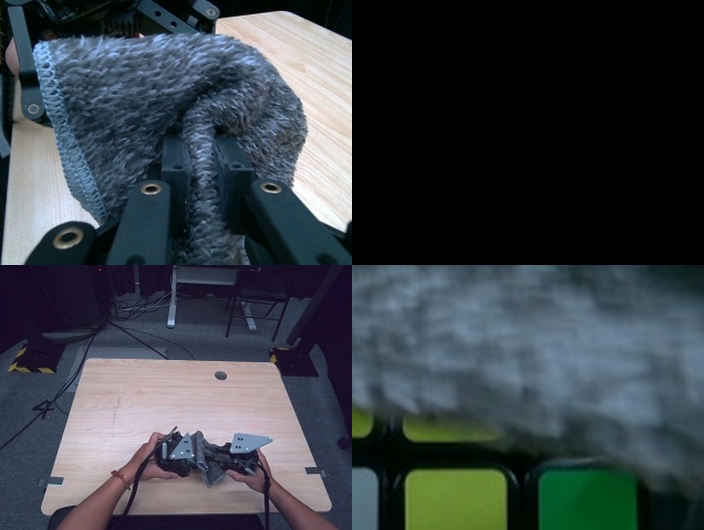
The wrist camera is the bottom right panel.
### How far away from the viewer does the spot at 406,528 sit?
Approximately 80 mm.

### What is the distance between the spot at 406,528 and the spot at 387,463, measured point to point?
Approximately 11 mm.

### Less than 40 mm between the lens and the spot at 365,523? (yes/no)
No.

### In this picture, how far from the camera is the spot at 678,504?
Approximately 84 mm.

